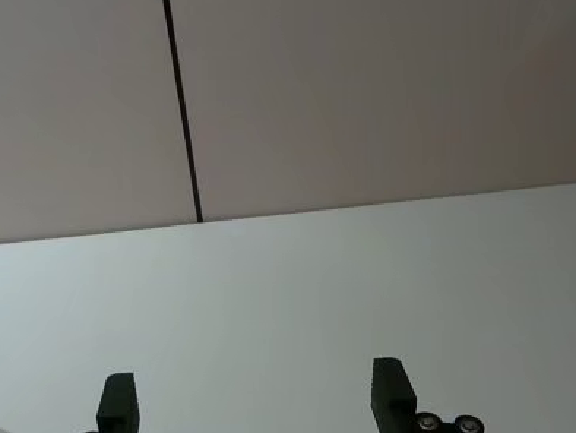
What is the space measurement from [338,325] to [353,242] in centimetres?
9.5

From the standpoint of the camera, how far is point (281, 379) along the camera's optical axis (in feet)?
1.261

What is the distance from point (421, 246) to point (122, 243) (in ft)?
0.845

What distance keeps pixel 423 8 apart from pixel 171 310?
0.975 ft

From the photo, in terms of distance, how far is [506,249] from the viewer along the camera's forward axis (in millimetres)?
479

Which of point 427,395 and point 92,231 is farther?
point 92,231

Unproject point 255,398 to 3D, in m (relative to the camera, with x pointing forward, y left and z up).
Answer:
(0.373, 0.022, -0.118)

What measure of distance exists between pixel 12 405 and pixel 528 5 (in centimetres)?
47.1

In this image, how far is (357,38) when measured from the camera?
447 millimetres

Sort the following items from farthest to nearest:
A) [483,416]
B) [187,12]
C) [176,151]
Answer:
[176,151] → [187,12] → [483,416]

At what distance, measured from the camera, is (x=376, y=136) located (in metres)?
0.502

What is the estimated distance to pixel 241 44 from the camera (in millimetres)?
437

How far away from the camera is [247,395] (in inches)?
14.75

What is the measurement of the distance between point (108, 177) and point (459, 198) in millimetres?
319

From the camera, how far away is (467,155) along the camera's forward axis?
52.6 cm

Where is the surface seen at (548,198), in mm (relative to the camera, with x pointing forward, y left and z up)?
(540, -237, 17)

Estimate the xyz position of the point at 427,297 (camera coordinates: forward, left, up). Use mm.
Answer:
(438, -104, -61)

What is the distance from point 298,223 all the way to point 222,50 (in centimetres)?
16.8

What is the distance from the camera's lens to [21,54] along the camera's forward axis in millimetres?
415

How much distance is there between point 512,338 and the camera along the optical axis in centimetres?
40.5

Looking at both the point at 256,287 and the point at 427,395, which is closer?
the point at 427,395

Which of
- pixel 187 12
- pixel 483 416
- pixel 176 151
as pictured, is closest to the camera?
pixel 483 416

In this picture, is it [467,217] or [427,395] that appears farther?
[467,217]
